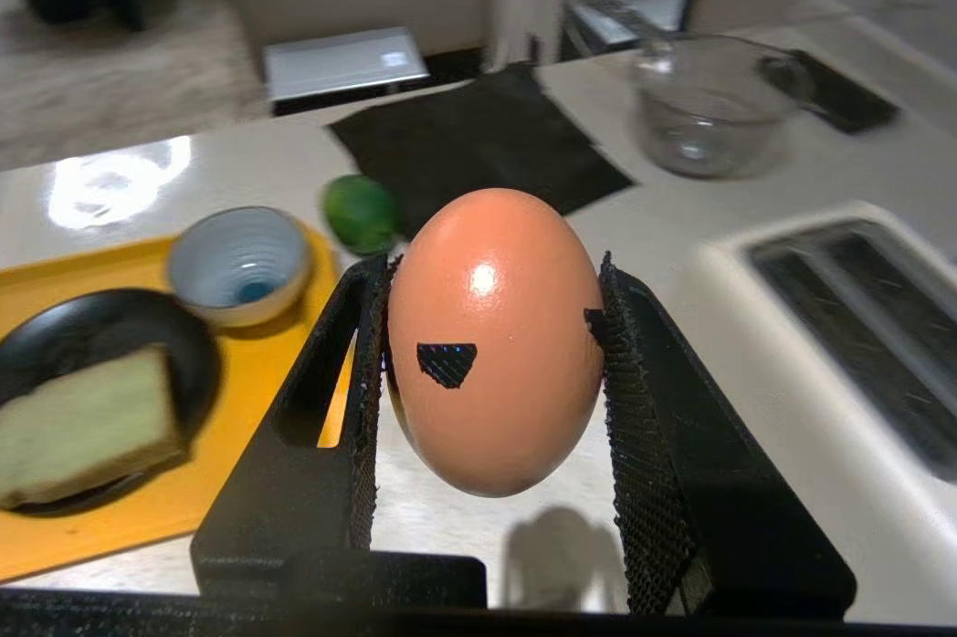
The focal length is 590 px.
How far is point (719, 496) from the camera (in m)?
0.072
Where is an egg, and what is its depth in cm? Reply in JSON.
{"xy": [493, 369], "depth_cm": 9.5}
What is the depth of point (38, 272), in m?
0.552
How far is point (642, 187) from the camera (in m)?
0.609
